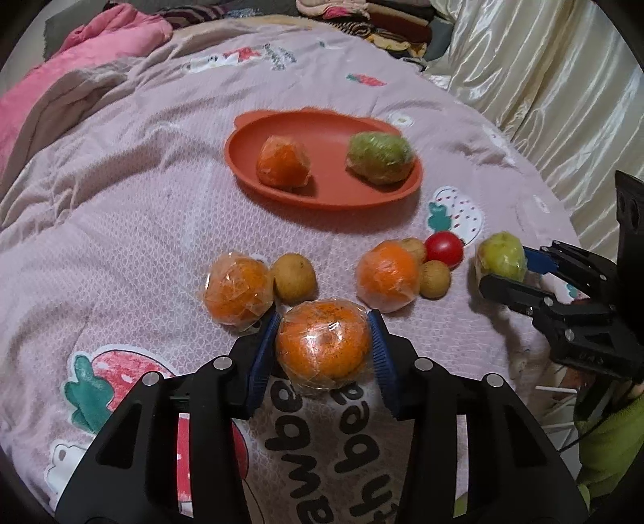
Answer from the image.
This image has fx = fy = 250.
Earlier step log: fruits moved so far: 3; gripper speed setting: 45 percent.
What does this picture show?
Black gripper arms reach over a pale pink bed cover with wrapped oranges, small brown fruits, a tomato and an oval dish holding two wrapped items.

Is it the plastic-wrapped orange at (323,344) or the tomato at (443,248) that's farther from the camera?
The tomato is the more distant one.

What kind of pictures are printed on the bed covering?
It is printed with cartoon strawberries, some of them with green leaves.

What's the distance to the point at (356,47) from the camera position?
Depth: 519 millimetres.

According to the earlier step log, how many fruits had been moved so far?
3 fruits

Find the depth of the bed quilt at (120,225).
About 128 millimetres from the camera.

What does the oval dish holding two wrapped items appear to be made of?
It appears to be made of plastic.

